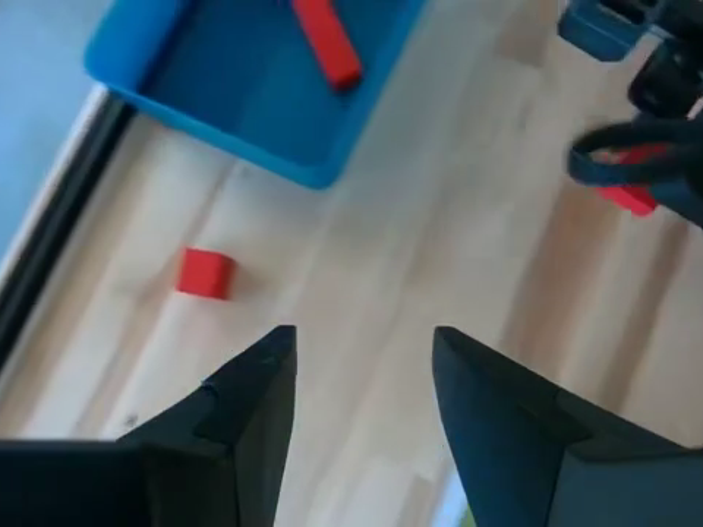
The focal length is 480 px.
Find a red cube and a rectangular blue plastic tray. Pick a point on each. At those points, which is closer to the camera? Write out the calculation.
Red cube: at (207, 268), depth ≈ 31.7 cm
Rectangular blue plastic tray: at (207, 60), depth ≈ 37.3 cm
Depths: 31.7 < 37.3
Answer: red cube
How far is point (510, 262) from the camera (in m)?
0.321
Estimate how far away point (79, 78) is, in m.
1.412
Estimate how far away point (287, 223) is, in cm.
34.5
